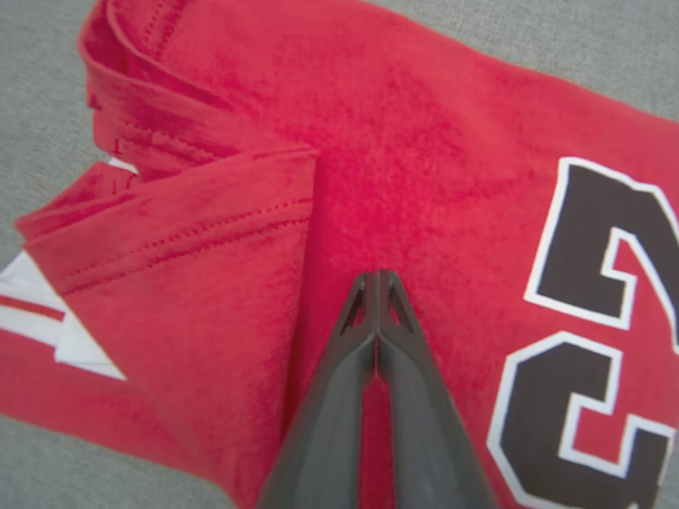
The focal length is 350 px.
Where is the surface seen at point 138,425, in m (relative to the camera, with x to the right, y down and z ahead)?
(-0.064, 0.055, 0.113)

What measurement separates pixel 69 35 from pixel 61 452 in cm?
16.4

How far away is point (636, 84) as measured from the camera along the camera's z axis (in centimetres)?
13.9

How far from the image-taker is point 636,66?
0.141 meters

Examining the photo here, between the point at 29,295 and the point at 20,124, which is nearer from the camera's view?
the point at 29,295

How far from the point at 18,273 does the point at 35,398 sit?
42 millimetres

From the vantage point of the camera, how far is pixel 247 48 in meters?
0.120

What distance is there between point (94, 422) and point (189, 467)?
34 mm

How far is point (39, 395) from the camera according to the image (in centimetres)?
11.9

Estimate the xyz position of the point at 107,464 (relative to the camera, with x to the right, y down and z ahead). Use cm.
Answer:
(-7.7, 7.0, 11.8)

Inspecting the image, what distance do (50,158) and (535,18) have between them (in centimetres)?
21.0

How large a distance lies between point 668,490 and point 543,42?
0.177m

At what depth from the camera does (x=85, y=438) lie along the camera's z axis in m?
0.118

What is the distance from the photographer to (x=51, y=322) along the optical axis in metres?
0.115

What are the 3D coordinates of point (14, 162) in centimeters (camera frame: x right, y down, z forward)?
(-12.5, -3.5, 13.7)

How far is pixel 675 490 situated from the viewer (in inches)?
4.04

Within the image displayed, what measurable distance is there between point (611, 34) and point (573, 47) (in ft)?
0.078

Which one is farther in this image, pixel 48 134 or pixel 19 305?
pixel 48 134

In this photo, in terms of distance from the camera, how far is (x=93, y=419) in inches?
4.55

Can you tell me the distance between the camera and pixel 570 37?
0.145 metres
